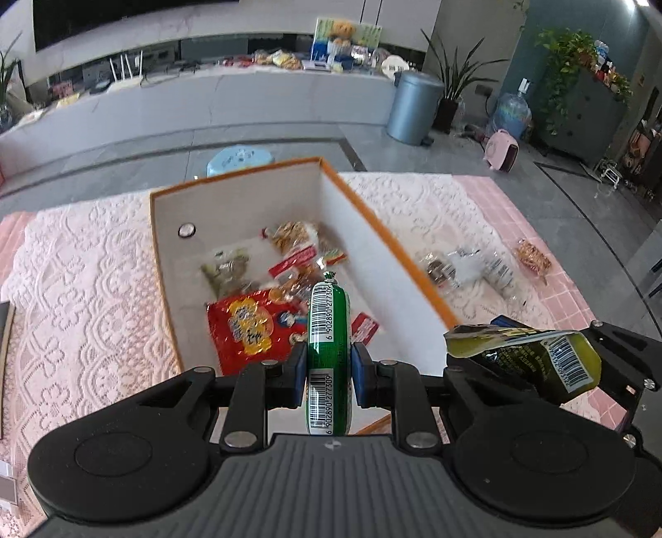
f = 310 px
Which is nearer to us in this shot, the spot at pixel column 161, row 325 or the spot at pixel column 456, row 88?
the spot at pixel column 161, row 325
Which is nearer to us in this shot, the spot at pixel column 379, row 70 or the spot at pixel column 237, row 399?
the spot at pixel column 237, row 399
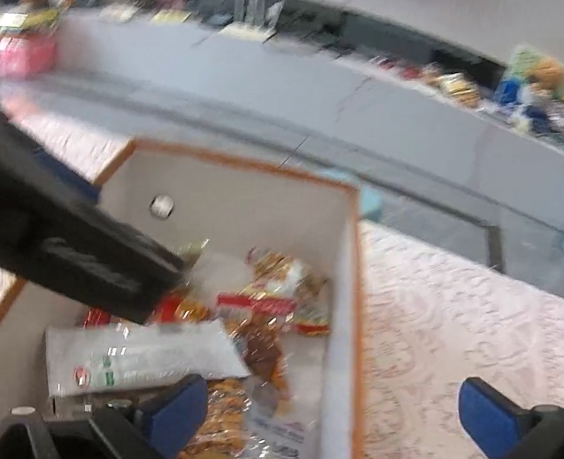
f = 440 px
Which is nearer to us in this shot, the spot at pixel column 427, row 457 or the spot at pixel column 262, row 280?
the spot at pixel column 427, row 457
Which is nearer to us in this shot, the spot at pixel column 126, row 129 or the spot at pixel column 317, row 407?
the spot at pixel column 317, row 407
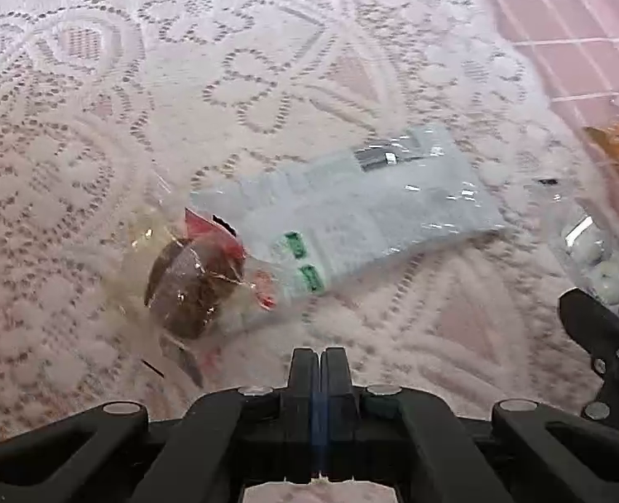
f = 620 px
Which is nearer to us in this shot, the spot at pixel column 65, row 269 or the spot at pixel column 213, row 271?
the spot at pixel column 213, row 271
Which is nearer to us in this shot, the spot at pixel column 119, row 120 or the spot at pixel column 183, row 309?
the spot at pixel column 183, row 309
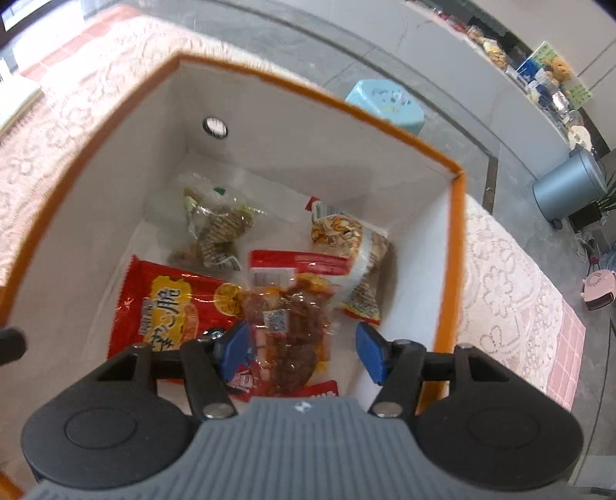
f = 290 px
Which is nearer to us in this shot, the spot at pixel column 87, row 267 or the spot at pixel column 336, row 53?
the spot at pixel column 87, row 267
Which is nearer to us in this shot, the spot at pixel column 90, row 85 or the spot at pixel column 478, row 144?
the spot at pixel column 90, row 85
